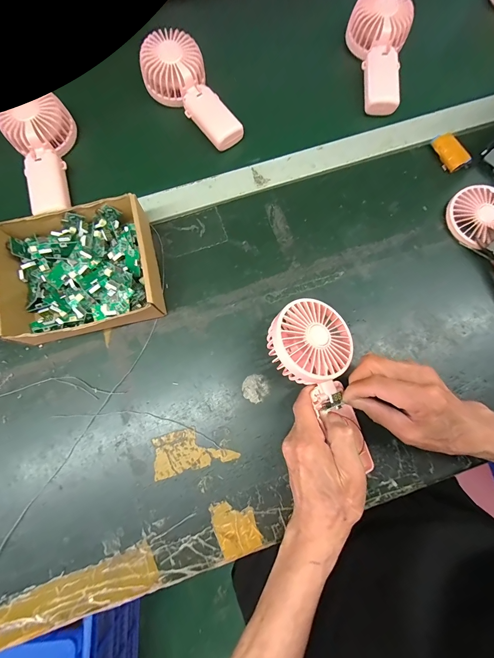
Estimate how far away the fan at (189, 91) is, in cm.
39.9
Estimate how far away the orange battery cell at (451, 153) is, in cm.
39.3
